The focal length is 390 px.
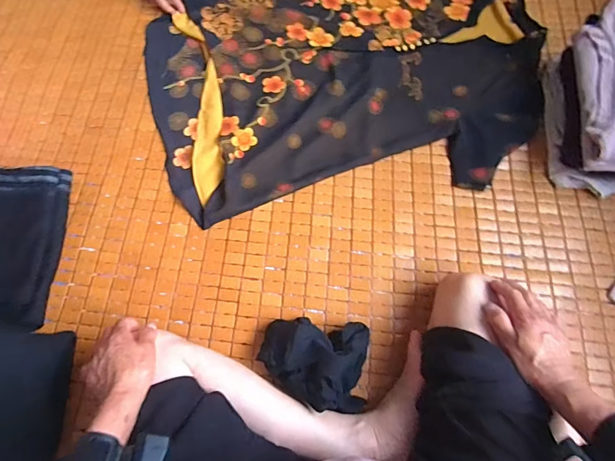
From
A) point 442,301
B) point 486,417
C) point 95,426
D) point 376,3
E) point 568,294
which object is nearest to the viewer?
point 95,426

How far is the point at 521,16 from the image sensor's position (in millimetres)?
848

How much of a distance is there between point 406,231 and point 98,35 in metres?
0.762

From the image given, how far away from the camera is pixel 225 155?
2.299 feet

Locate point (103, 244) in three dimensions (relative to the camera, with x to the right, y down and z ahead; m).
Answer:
(-0.352, 0.023, 0.650)

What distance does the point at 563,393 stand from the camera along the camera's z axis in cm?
44.7

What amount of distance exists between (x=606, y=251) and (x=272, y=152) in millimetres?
586

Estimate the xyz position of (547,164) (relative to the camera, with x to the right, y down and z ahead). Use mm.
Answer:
(433, -123, 738)

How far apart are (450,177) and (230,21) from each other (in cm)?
57.3

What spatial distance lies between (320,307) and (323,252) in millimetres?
91

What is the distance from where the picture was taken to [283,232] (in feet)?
2.208

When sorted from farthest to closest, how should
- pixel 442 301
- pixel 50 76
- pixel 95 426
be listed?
1. pixel 50 76
2. pixel 442 301
3. pixel 95 426

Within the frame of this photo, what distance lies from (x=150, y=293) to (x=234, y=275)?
0.140 meters

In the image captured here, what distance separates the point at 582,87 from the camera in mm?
671

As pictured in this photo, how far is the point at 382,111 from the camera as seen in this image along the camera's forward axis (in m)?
0.760

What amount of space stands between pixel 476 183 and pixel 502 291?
0.767 ft

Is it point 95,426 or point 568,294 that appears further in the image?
point 568,294

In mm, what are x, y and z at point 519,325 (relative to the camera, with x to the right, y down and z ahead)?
(251, 112, 497)

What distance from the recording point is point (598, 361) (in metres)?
0.627

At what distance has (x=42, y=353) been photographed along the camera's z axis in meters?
0.574

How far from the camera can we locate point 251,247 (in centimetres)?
66.1

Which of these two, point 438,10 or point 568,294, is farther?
point 438,10

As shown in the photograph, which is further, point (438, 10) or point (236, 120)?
point (438, 10)
